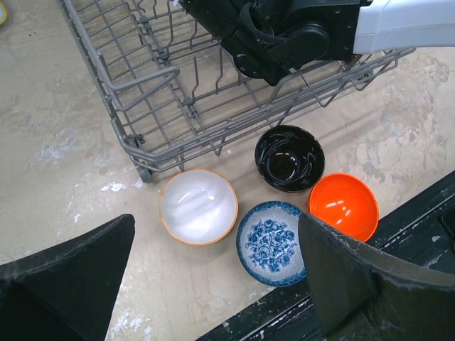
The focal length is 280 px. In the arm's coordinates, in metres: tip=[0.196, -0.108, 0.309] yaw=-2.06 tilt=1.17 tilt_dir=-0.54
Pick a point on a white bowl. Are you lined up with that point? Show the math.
White bowl: at (197, 199)
Going straight down, the gripper lands at: (201, 253)
Gap right in the image ≈ -0.008 m
Gap up in the image ≈ 0.079 m
Image right, in the arm's axes = (cos(yaw), sin(yaw)) = (cos(-2.06), sin(-2.06)) = (-0.470, -0.883)
Image up, in the arm's axes = (-sin(yaw), cos(yaw)) = (0.883, -0.470)
Move = gap right · image right + gap up · image up = -0.008 · (-0.470, -0.883) + 0.079 · (0.883, -0.470) = (0.074, -0.030) m
Target = tip + move = (0.196, -0.108) + (0.074, -0.030) = (0.270, -0.138) m
Distance to move = √(0.074² + (-0.030)²) = 0.080 m
Lined up (within 0.02 m)? 0.080 ≥ 0.02, so no
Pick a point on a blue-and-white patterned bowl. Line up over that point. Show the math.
Blue-and-white patterned bowl: at (267, 234)
Going straight down, the gripper lands at: (201, 253)
Gap right in the image ≈ 0.103 m
Gap up in the image ≈ 0.029 m
Image right, in the arm's axes = (cos(yaw), sin(yaw)) = (cos(-2.06), sin(-2.06)) = (-0.470, -0.883)
Image up, in the arm's axes = (-sin(yaw), cos(yaw)) = (0.883, -0.470)
Move = gap right · image right + gap up · image up = 0.103 · (-0.470, -0.883) + 0.029 · (0.883, -0.470) = (-0.023, -0.105) m
Target = tip + move = (0.196, -0.108) + (-0.023, -0.105) = (0.173, -0.213) m
Distance to move = √((-0.023)² + (-0.105)²) = 0.107 m
Lined up already (within 0.02 m)? 0.107 ≥ 0.02, so no
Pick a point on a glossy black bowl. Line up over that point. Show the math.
Glossy black bowl: at (289, 158)
Going straight down, the gripper lands at: (201, 253)
Gap right in the image ≈ 0.145 m
Gap up in the image ≈ 0.157 m
Image right, in the arm's axes = (cos(yaw), sin(yaw)) = (cos(-2.06), sin(-2.06)) = (-0.470, -0.883)
Image up, in the arm's axes = (-sin(yaw), cos(yaw)) = (0.883, -0.470)
Move = gap right · image right + gap up · image up = 0.145 · (-0.470, -0.883) + 0.157 · (0.883, -0.470) = (0.070, -0.202) m
Target = tip + move = (0.196, -0.108) + (0.070, -0.202) = (0.266, -0.310) m
Distance to move = √(0.070² + (-0.202)²) = 0.214 m
Lined up already (within 0.02 m)? 0.214 ≥ 0.02, so no
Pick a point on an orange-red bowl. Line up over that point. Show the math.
Orange-red bowl: at (342, 202)
Going straight down, the gripper lands at: (201, 253)
Gap right in the image ≈ 0.227 m
Gap up in the image ≈ 0.079 m
Image right, in the arm's axes = (cos(yaw), sin(yaw)) = (cos(-2.06), sin(-2.06)) = (-0.470, -0.883)
Image up, in the arm's axes = (-sin(yaw), cos(yaw)) = (0.883, -0.470)
Move = gap right · image right + gap up · image up = 0.227 · (-0.470, -0.883) + 0.079 · (0.883, -0.470) = (-0.037, -0.238) m
Target = tip + move = (0.196, -0.108) + (-0.037, -0.238) = (0.159, -0.346) m
Distance to move = √((-0.037)² + (-0.238)²) = 0.241 m
Lined up already (within 0.02 m)? 0.241 ≥ 0.02, so no
